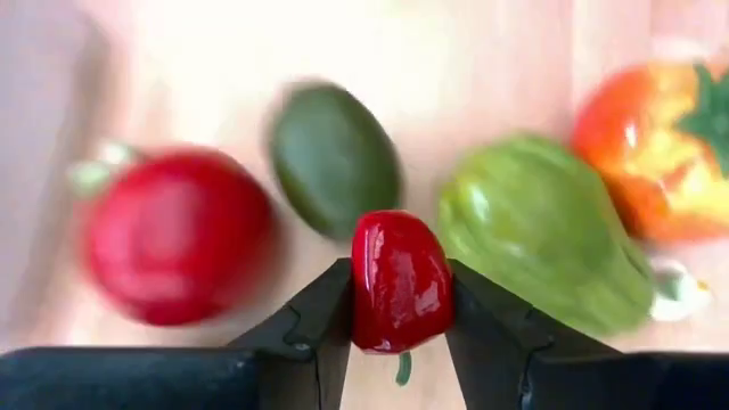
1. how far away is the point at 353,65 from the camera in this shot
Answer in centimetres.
Roughly 19.9 cm
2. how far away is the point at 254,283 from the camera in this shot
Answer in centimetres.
Roughly 14.5 cm
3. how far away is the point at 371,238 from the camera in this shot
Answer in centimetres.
Roughly 9.2 cm
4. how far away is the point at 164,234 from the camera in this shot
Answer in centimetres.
Roughly 12.3 cm
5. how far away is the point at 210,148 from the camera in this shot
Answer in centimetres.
Roughly 18.6 cm
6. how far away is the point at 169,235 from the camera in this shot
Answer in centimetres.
Roughly 12.4 cm
